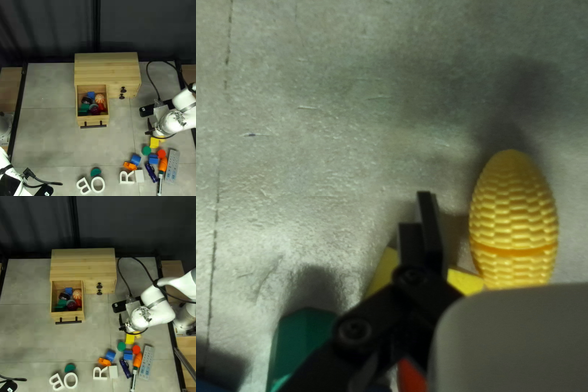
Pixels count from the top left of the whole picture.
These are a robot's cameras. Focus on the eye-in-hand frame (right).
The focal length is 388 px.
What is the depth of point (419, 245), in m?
0.13
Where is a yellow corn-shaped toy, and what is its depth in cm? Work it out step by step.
Position in the image: (514, 210)
Edges: (468, 221), (557, 215)
Size in the image = √((557 − 468)² + (221 − 215)²) = 89 px
Physical size ≈ 3.6 cm
Depth = focal length × physical size / size in the image = 388 × 3.6 / 89 = 15.7 cm
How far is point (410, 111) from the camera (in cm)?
16.9
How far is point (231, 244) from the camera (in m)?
0.18
